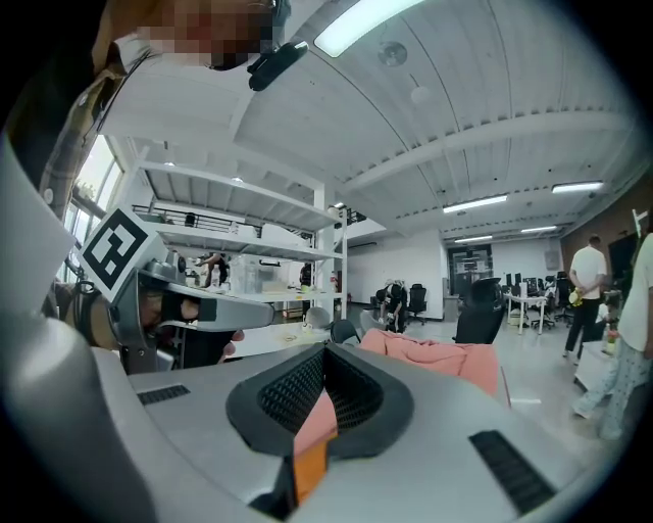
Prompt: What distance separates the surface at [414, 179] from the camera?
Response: I'd estimate 227.7 centimeters.

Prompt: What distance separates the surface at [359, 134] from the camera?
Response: I'd estimate 154.1 centimeters.

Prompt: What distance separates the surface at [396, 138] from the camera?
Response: I'd estimate 152.7 centimeters.

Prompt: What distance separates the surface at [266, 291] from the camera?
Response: I'd estimate 119.4 centimeters.

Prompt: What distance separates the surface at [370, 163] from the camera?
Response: I'd estimate 206.0 centimeters.

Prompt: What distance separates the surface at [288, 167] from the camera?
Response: I'd estimate 183.3 centimeters.

